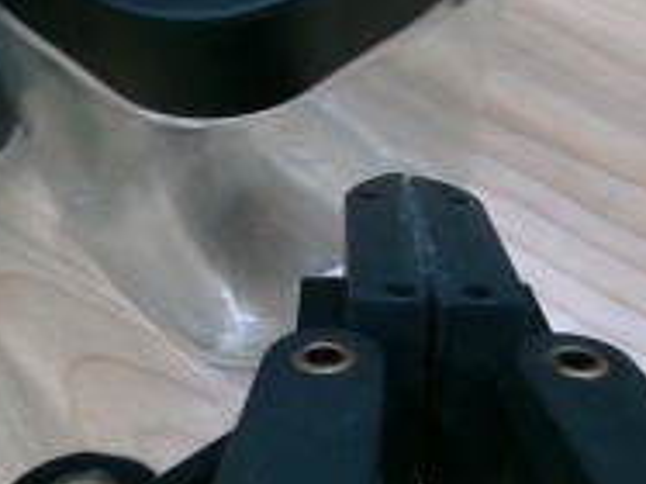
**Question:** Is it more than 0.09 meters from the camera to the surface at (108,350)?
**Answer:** yes

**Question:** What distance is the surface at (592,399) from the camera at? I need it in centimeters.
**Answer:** About 6.7 centimeters.

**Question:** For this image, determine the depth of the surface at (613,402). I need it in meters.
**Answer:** Its depth is about 0.066 meters.

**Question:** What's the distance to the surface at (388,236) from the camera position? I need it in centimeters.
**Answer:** Approximately 9.3 centimeters.

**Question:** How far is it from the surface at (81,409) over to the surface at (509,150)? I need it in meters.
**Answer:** 0.116 meters or so.

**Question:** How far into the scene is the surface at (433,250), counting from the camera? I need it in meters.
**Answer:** Its depth is about 0.089 meters.

